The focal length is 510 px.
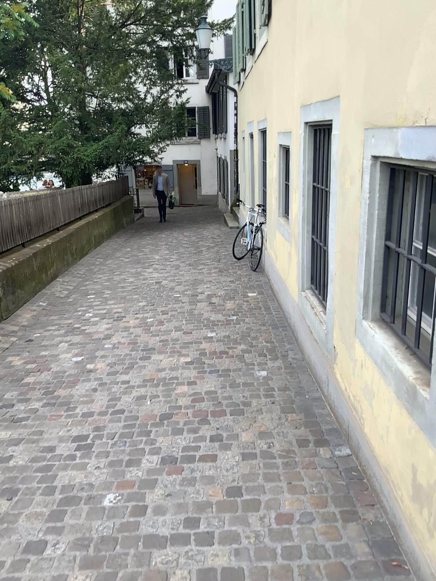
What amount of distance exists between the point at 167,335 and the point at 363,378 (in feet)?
8.36

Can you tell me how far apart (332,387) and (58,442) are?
1695 millimetres

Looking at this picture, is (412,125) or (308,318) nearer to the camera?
(412,125)

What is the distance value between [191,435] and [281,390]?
32.7 inches

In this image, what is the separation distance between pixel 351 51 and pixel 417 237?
3.43 ft

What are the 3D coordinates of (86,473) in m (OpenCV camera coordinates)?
(-0.68, 0.95, 2.65)

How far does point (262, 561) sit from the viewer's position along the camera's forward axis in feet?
6.51

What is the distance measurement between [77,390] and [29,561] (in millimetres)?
1712

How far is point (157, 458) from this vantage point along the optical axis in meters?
2.73

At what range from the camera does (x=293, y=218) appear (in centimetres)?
439

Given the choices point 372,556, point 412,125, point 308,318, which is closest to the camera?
point 412,125

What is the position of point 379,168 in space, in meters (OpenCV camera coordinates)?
(0.72, -0.54, 2.23)

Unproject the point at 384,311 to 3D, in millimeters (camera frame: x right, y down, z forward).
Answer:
(792, 100, 2412)

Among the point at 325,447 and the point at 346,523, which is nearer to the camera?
the point at 346,523

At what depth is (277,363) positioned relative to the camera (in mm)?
4030

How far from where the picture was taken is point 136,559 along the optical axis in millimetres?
2033

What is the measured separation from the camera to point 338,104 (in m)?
2.71

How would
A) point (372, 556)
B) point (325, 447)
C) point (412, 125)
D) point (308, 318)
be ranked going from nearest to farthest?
point (412, 125)
point (372, 556)
point (325, 447)
point (308, 318)

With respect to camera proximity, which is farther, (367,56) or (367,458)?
(367,458)

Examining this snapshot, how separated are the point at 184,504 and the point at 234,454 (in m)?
0.47

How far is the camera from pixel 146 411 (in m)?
3.29

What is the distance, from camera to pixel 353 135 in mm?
2481

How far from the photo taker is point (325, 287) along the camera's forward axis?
3645 millimetres
